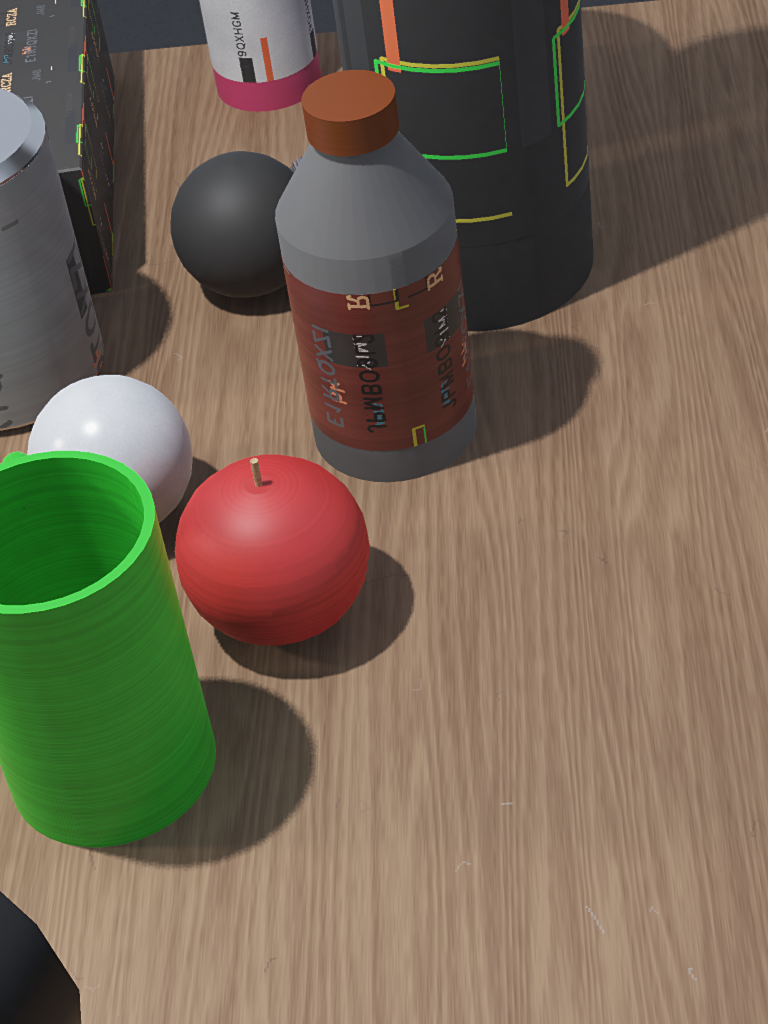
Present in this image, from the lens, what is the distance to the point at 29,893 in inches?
24.22

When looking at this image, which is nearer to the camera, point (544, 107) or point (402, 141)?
point (402, 141)

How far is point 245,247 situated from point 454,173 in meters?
0.09

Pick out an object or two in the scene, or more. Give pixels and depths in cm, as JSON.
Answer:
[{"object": "ball", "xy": [232, 223], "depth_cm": 77.6}, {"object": "mug", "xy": [93, 655], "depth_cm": 57.0}]

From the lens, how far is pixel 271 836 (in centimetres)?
62.1

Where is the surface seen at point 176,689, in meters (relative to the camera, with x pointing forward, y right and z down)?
(0.604, -0.061, 0.052)

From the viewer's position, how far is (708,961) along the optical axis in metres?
0.57

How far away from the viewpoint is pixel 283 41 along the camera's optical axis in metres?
0.89

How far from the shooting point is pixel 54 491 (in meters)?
0.61

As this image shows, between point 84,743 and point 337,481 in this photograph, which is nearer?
point 84,743

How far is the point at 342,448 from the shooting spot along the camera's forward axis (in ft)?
2.38

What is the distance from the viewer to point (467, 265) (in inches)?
30.07

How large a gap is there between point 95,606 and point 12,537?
6.6 centimetres

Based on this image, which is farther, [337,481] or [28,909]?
[337,481]

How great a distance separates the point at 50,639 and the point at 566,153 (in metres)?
0.30

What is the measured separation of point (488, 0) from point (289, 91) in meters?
0.23

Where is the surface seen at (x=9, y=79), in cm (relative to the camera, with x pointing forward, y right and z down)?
(84.2, -15.3, -17.7)

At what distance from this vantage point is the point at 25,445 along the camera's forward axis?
0.77 meters
